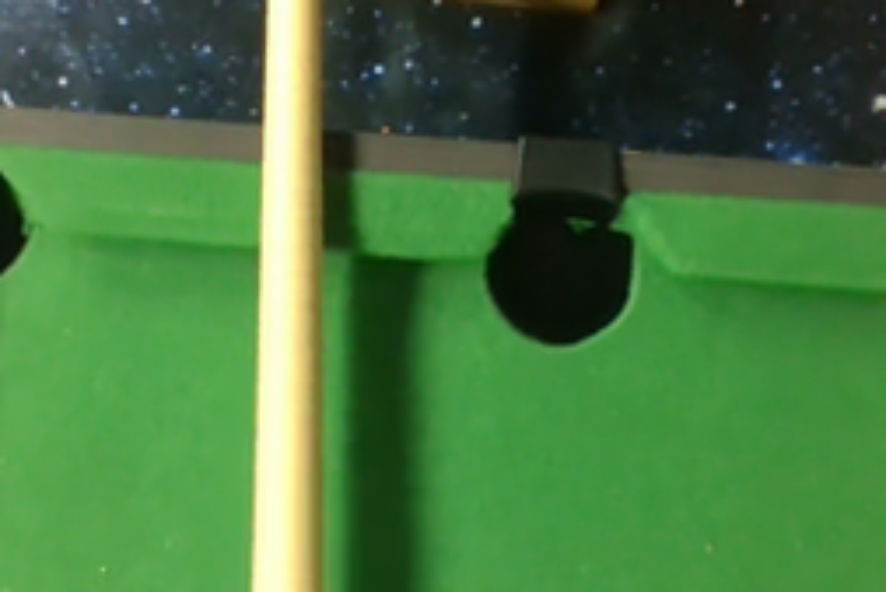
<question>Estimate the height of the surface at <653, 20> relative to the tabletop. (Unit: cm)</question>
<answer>0.0</answer>
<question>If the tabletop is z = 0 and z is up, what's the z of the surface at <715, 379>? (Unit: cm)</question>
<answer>5.4</answer>
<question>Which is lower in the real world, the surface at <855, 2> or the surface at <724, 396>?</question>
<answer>surface at <855, 2></answer>
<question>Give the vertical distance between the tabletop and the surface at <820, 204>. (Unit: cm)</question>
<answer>7.2</answer>
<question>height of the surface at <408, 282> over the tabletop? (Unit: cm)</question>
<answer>5.3</answer>
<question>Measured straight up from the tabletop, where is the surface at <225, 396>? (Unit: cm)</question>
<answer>5.2</answer>
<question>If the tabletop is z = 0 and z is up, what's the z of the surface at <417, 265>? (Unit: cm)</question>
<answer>5.3</answer>
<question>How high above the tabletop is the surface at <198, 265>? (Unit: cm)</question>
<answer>5.3</answer>
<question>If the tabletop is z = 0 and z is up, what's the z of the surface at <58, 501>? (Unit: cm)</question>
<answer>5.3</answer>
